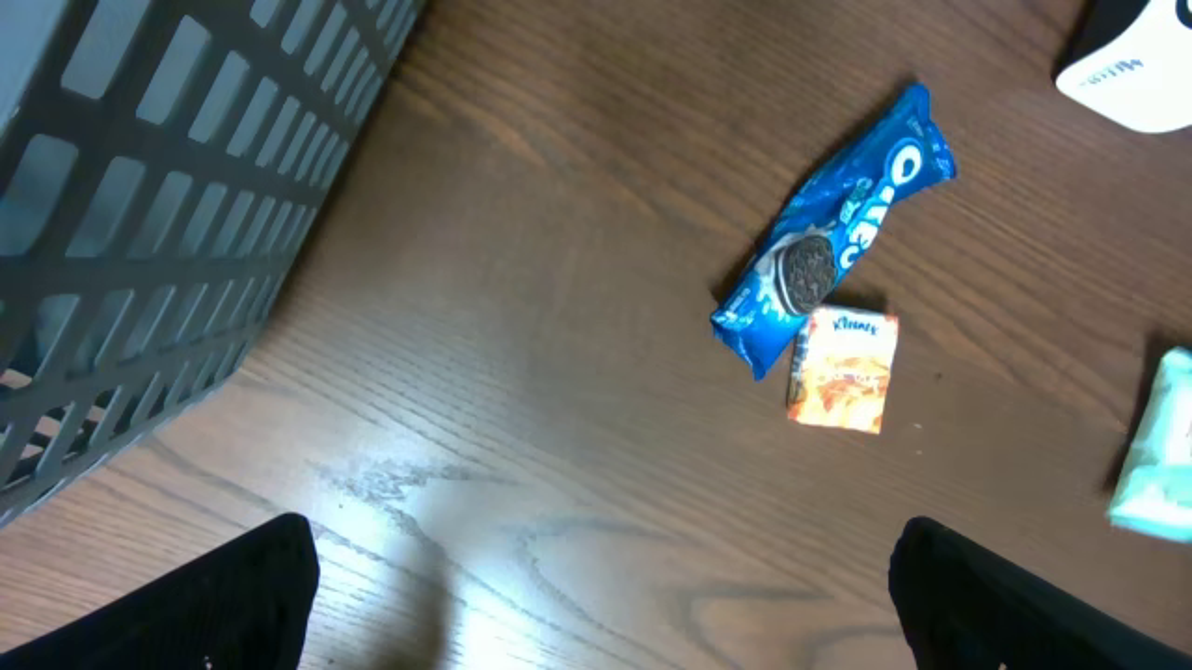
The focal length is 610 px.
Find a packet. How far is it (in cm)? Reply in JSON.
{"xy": [896, 160], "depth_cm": 33.8}
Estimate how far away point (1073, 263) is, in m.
0.404
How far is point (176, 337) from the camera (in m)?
0.226
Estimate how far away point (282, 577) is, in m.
0.090
